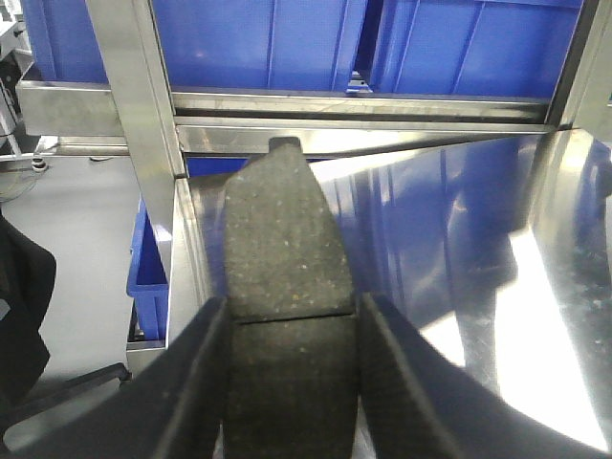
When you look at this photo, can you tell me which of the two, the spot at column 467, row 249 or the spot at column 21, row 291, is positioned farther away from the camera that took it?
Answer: The spot at column 21, row 291
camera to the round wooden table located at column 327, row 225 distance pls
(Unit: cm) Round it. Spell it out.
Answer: Can't see any round wooden table
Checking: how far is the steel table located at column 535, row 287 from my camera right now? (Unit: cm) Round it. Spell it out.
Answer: Forty-seven centimetres
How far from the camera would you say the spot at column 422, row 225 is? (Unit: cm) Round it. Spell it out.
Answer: Fifty-five centimetres
